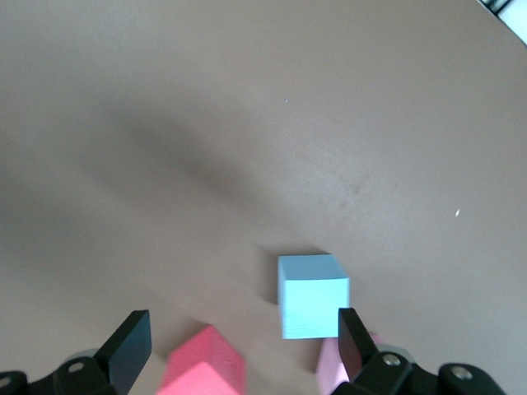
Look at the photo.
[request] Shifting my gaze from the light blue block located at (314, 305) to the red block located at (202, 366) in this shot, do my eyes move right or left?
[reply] Left.
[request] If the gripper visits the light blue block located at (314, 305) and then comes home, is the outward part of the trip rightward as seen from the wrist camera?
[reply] Yes.
